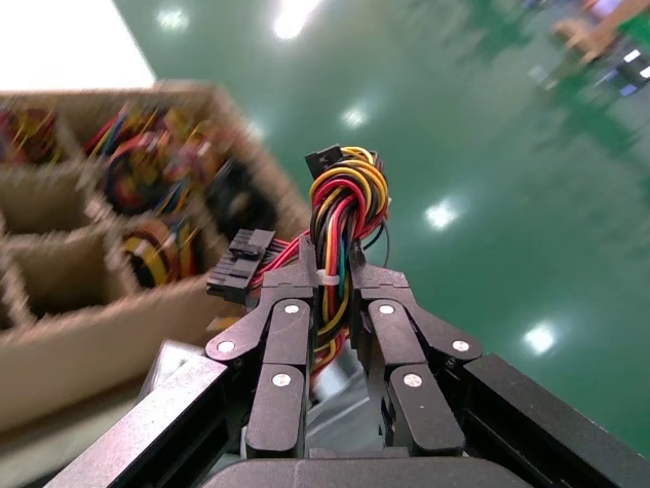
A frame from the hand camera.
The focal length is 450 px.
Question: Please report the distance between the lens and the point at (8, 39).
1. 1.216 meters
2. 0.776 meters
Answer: 2

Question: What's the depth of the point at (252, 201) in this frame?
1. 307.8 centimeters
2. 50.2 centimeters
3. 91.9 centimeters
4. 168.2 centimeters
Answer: 2

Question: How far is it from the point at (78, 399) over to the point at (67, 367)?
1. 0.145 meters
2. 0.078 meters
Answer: 2

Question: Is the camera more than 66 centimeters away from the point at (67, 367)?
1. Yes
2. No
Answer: 2

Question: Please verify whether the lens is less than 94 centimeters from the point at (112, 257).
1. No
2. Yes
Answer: 2

